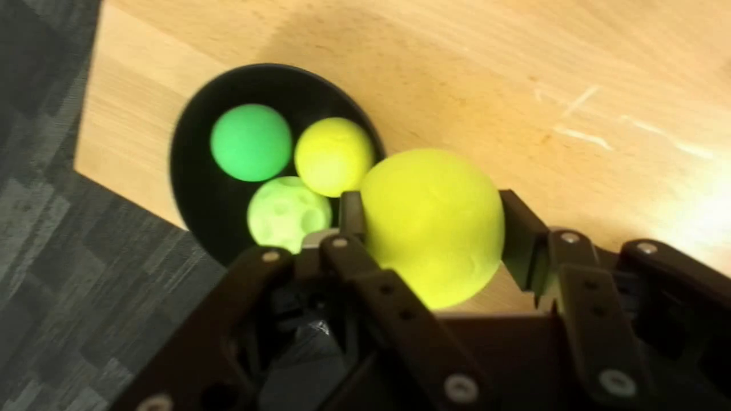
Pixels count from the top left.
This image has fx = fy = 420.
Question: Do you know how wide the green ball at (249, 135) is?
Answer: 58 mm.

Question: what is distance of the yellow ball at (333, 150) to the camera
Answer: 289 mm.

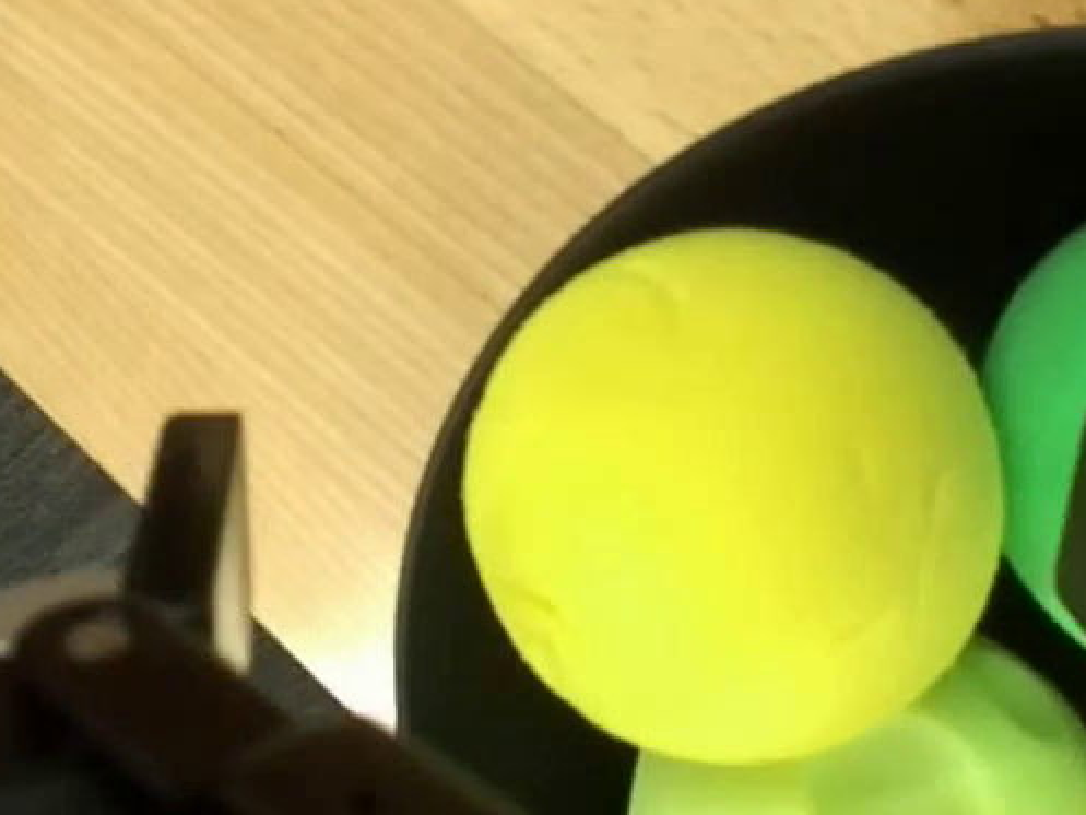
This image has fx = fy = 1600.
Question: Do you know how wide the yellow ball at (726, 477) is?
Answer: 57 mm.

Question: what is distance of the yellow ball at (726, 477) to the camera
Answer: 162 mm.

